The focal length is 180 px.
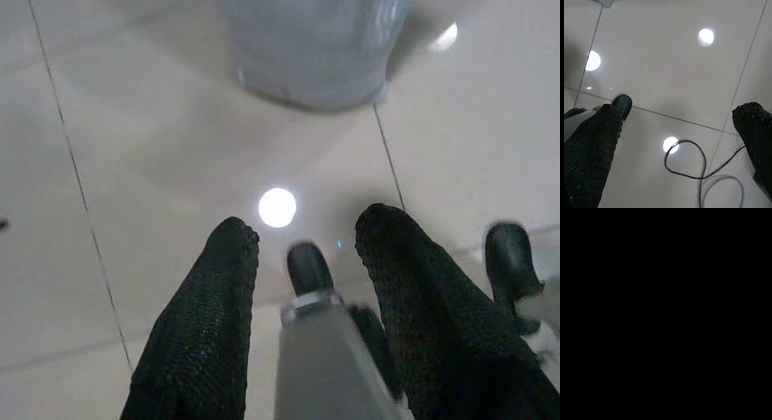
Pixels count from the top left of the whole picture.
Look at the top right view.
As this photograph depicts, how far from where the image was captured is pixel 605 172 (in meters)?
0.074

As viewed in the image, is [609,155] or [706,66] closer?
[609,155]

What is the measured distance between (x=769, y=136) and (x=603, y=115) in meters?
0.073

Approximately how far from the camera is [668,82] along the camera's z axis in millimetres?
636

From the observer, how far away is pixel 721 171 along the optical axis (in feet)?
2.404

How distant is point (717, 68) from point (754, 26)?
234 millimetres

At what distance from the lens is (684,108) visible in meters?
0.666

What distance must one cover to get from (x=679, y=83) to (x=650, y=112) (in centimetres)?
15.0

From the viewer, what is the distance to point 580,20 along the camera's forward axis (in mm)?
547

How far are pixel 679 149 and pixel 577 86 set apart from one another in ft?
1.403

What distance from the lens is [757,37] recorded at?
0.707m

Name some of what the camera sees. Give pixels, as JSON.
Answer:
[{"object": "thin black wire", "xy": [700, 167]}]

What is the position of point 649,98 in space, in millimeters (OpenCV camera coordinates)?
(-67, -22, 630)

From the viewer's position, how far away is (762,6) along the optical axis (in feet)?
2.267

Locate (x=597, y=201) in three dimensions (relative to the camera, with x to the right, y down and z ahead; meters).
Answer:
(-0.027, 0.038, 0.067)

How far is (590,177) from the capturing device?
0.203 feet

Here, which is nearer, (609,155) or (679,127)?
(609,155)
